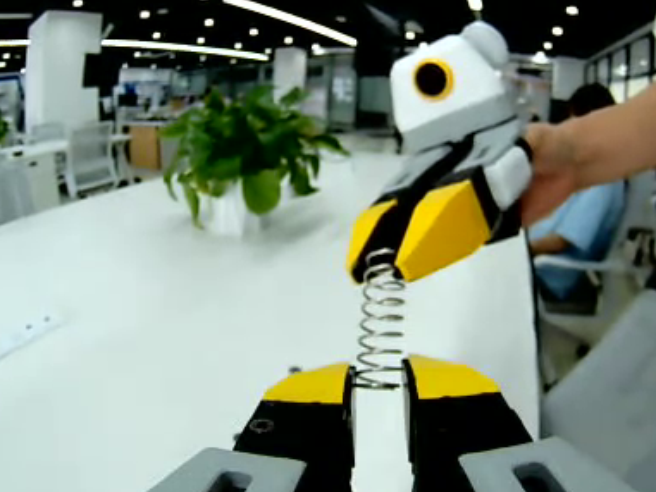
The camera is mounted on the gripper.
true distance the surface at x=396, y=489 to the surface at x=307, y=138 (cm):
61.7
the surface at x=309, y=148 ↔ the surface at x=266, y=9 distance (cm):
507.5
the surface at x=396, y=489 distance from viewpoint (cm):
24.1
